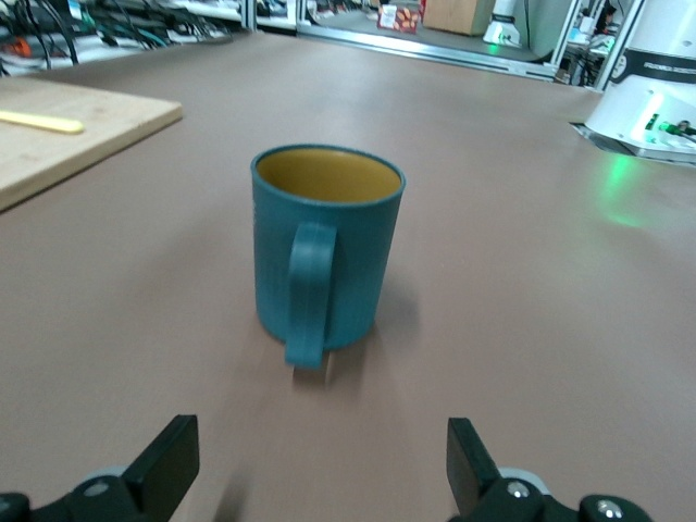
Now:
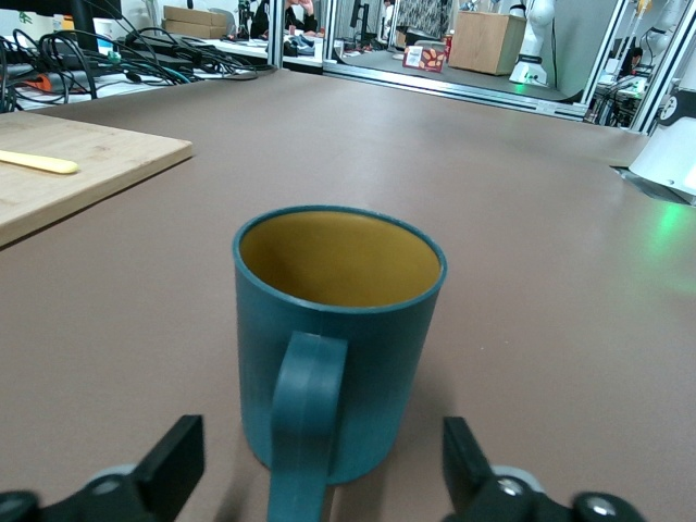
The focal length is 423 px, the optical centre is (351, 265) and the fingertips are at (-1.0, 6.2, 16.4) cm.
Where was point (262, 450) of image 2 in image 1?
[276, 325]
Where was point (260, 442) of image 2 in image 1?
[274, 319]
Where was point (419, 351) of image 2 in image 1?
[388, 245]
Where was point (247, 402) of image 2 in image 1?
[262, 293]
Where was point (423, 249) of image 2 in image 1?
[389, 173]
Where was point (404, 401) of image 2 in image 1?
[378, 287]
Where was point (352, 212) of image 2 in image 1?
[335, 149]
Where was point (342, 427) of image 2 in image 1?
[334, 296]
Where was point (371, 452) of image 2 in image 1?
[355, 323]
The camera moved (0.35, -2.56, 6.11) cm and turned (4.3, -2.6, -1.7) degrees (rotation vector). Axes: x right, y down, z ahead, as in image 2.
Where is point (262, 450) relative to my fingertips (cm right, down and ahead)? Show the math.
Same point in image 1: (276, 325)
Lens distortion: small
Corrected for the turn = (276, 325) rotated by (-4.3, 2.6, 1.7) degrees = (293, 355)
Parallax in y = 355 - 450 = -95 px
Pixels from centre = 355 - 265 = 90 px
Depth = (focal length · move down - pixels from centre · move ahead) / parallax = (423 · (-2.56) - 90 · 6.11) / (-95) = (-1082.88 - 549.9) / (-95) = -1632.78 / (-95) = 17.2 cm
Right of the camera = (x - centre x) · depth / focal length = (262 - 351) · 17.2 / 423 = -3.6 cm
Down from the camera = (y - centre y) · depth / focal length = (450 - 265) · 17.2 / 423 = 7.5 cm
Offset = (right, down, depth) - fingertips = (-3.6, 7.5, 17.2) - (-1.0, 6.2, 16.4) = (-2.6, 1.3, 0.8) cm
If I closed now, would that point be between the fingertips? maybe
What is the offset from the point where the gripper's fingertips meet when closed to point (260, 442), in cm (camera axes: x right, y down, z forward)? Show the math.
Same point in image 1: (274, 319)
Lens distortion: small
Corrected for the turn = (274, 319) rotated by (-4.3, 2.6, 1.7) degrees = (291, 349)
Parallax in y = 349 - 442 = -93 px
Pixels from centre = 349 - 265 = 84 px
Depth = (focal length · move down - pixels from centre · move ahead) / parallax = (423 · (-2.56) - 84 · 6.11) / (-93) = (-1082.88 - 513.24) / (-93) = -1596.12 / (-93) = 17.2 cm
Right of the camera = (x - centre x) · depth / focal length = (260 - 351) · 17.2 / 423 = -3.7 cm
Down from the camera = (y - centre y) · depth / focal length = (442 - 265) · 17.2 / 423 = 7.2 cm
Offset = (right, down, depth) - fingertips = (-3.7, 7.2, 17.2) - (-1.0, 6.2, 16.4) = (-2.7, 1.0, 0.8) cm
If I closed now, would that point be between the fingertips? maybe
